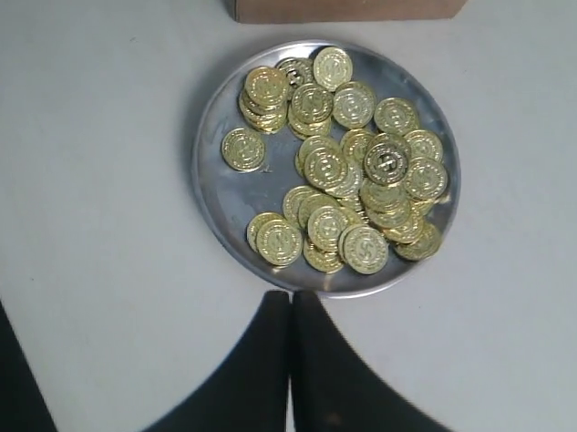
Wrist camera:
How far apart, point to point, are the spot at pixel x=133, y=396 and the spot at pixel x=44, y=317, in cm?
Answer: 7.8 centimetres.
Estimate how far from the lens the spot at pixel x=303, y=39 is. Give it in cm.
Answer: 37.0 centimetres.
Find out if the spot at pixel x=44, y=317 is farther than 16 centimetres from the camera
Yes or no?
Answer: Yes.
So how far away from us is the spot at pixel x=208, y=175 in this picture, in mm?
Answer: 328 millimetres.
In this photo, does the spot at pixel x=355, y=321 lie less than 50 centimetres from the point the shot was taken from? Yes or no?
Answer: Yes.
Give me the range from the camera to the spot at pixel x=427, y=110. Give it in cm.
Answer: 35.4 centimetres.
